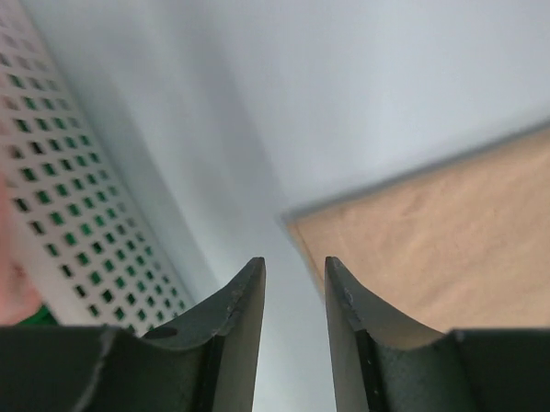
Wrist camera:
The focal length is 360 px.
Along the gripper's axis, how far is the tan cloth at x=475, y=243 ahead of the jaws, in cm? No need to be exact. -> ~4 centimetres
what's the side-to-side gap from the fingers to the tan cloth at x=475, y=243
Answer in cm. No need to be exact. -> 10 centimetres to the right
